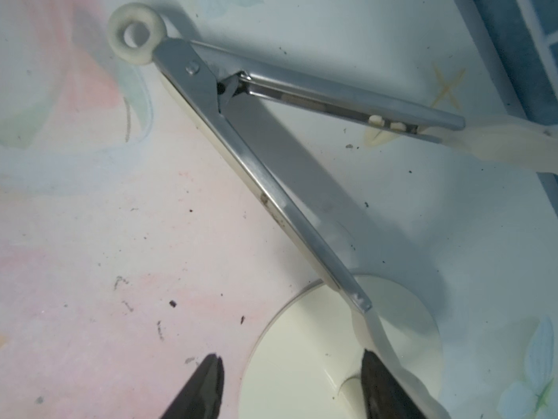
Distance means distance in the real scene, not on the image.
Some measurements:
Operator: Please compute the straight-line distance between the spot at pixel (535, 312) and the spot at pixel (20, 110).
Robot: ~14.2 inches
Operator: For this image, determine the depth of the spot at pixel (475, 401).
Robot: ~8.1 inches
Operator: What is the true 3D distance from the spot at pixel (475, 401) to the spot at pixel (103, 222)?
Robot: ~11.3 inches
